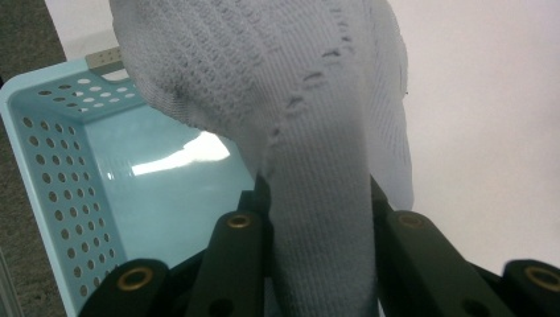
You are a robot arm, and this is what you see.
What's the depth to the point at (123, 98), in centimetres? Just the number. 27.2
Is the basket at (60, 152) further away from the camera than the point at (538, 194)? no
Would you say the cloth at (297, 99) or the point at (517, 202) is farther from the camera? point at (517, 202)
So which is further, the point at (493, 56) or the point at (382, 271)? point at (493, 56)
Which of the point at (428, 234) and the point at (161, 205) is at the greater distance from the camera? point at (161, 205)
